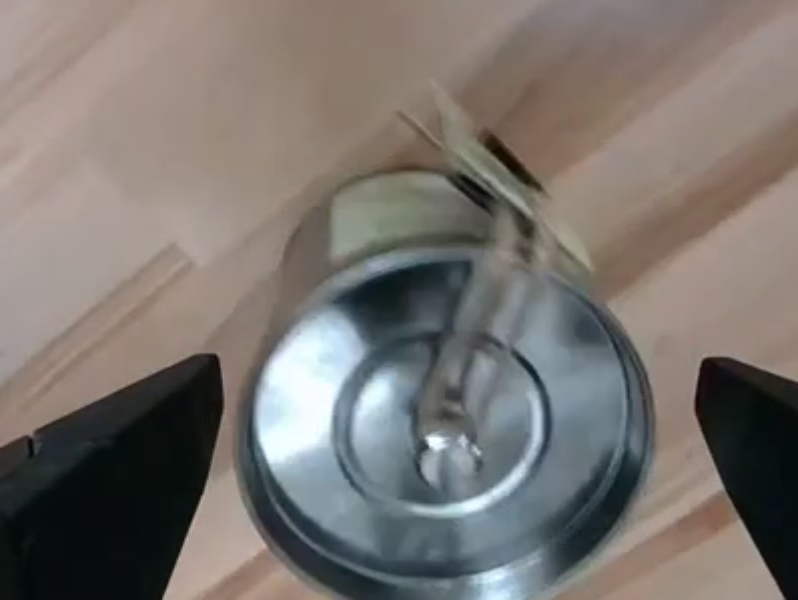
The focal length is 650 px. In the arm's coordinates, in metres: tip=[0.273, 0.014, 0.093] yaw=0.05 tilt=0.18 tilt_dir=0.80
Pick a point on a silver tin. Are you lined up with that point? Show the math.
Silver tin: pixel (422, 550)
Going straight down, the gripper lands at: (455, 385)
Gap right in the image ≈ -0.005 m
Gap up in the image ≈ -0.036 m
Image right, in the arm's axes = (cos(yaw), sin(yaw)) = (cos(0.05), sin(0.05)) = (0.999, 0.050)
Image up, in the arm's axes = (-sin(yaw), cos(yaw)) = (-0.050, 0.999)
Move = gap right * image right + gap up * image up = -0.005 * (0.999, 0.050) + (-0.036) * (-0.050, 0.999) = (-0.003, -0.036) m
Target = tip + move = (0.273, 0.014) + (-0.003, -0.036) = (0.270, -0.022) m
Length of the move = sqrt((-0.003)^2 + (-0.036)^2) = 0.036 m
Lined up (within 0.02 m)? 0.036 >= 0.02, so no
